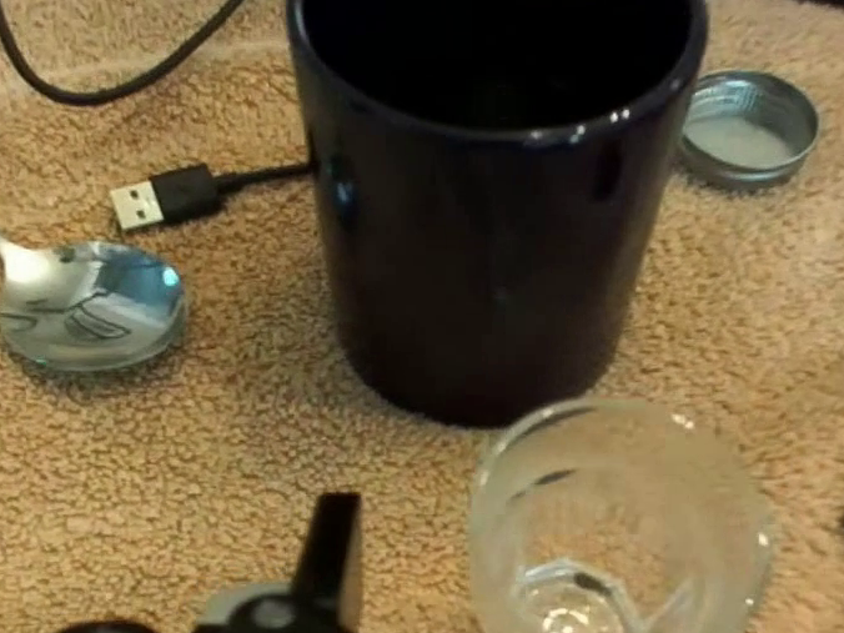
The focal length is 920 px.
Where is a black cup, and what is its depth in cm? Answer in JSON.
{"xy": [488, 262], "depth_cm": 18.4}
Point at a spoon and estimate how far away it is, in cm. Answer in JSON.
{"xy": [89, 305], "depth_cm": 23.3}
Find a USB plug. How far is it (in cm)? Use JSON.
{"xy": [164, 200], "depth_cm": 26.8}
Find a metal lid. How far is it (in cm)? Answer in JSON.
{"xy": [749, 130], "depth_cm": 28.8}
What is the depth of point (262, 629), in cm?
11.1
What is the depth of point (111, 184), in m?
0.28
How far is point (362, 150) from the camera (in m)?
0.17
